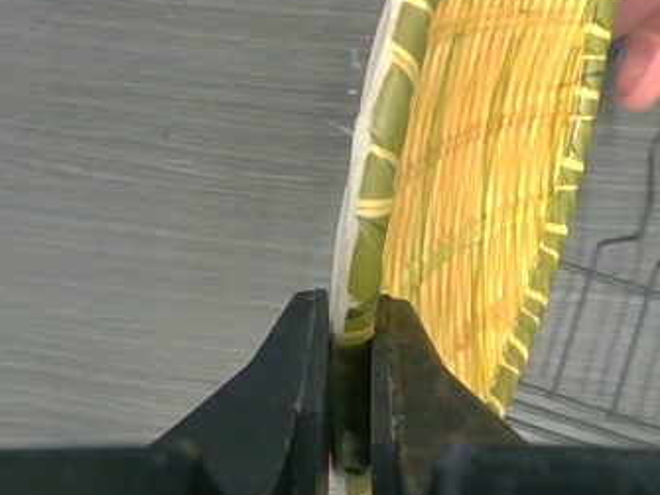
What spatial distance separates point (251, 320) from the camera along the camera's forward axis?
441mm

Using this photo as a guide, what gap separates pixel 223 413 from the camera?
94 millimetres

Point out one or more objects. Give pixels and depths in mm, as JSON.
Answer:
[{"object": "tan woven round plate", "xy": [491, 52], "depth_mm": 176}]

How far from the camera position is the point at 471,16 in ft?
0.53

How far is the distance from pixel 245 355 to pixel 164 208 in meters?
0.09

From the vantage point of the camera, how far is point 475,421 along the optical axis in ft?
0.30

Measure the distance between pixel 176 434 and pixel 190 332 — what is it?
0.36 metres

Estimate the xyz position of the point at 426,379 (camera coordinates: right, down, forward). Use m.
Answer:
(0.012, 0.016, 0.104)

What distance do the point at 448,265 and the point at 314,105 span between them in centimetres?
27.4

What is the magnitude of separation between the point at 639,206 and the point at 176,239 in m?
0.24

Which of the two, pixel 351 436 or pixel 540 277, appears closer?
pixel 351 436

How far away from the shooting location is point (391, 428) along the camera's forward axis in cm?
8.9

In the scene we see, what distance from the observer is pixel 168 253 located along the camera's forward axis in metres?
0.45

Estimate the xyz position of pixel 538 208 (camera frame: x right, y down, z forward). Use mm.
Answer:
(55, -11, 223)

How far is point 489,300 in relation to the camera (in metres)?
0.21

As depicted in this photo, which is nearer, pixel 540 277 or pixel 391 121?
pixel 391 121

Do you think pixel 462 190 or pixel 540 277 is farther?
pixel 540 277

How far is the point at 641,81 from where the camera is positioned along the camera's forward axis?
352 millimetres
